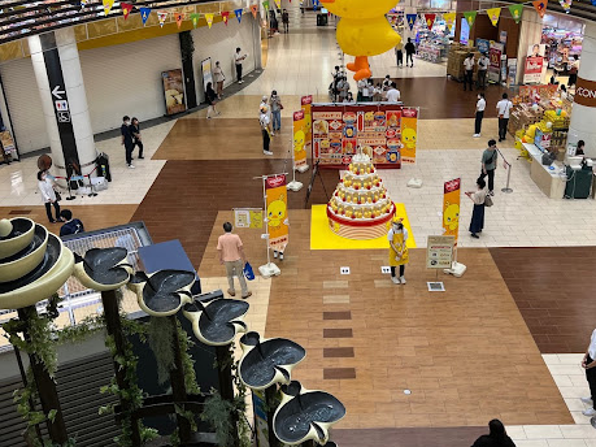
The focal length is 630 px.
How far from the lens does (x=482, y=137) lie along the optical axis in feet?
55.2

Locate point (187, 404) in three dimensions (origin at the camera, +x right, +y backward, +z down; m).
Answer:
(-0.74, -4.33, 1.21)

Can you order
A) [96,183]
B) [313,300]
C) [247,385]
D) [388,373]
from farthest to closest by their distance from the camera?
[96,183]
[313,300]
[388,373]
[247,385]

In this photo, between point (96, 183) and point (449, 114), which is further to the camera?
point (449, 114)

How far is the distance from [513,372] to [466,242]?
3.63 m

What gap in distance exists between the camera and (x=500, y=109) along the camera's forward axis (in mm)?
15977

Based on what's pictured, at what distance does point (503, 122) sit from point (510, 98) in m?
4.14

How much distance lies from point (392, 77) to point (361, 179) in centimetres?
1223

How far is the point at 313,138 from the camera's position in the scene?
48.4 ft

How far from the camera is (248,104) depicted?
2026 centimetres

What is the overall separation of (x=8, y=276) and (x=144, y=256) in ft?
11.3

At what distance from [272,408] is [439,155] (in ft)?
42.0

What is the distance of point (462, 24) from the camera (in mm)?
24084

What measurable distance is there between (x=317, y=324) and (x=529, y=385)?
3.13 m

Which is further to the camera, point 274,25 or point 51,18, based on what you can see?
point 274,25

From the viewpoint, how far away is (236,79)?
22708 millimetres

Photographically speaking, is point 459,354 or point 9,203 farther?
point 9,203

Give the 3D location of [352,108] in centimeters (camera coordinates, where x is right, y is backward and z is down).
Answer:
(127, -1446, -267)

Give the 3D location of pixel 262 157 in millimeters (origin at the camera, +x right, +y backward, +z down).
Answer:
(-880, -15904, -1660)

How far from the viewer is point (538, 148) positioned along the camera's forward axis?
47.6 ft

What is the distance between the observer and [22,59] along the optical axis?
1583 centimetres

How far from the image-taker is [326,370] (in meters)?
8.66

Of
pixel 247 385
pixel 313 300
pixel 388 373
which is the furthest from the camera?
pixel 313 300
